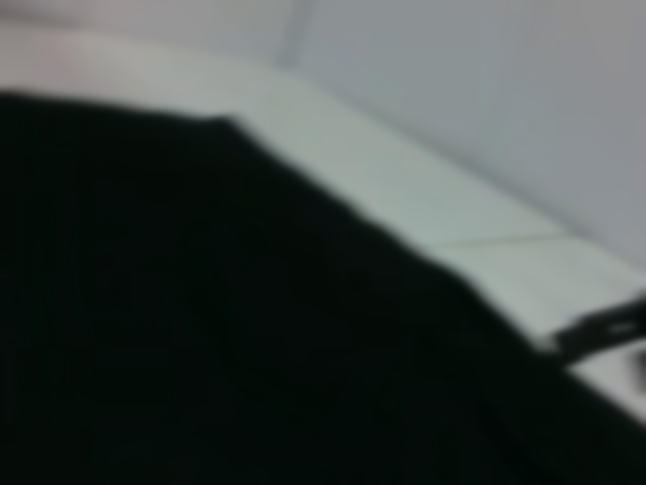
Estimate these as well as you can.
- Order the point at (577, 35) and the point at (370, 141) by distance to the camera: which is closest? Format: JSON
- {"value": "point at (577, 35)"}
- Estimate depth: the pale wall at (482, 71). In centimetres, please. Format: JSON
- {"value_cm": 102.4}
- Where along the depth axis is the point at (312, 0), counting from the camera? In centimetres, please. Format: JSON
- {"value_cm": 117.7}
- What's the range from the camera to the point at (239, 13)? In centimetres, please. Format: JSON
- {"value_cm": 116.6}
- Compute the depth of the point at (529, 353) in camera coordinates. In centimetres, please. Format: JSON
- {"value_cm": 56.6}
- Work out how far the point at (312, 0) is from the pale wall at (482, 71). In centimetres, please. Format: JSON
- {"value_cm": 31.7}
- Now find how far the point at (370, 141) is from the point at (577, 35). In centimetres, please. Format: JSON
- {"value_cm": 30.8}
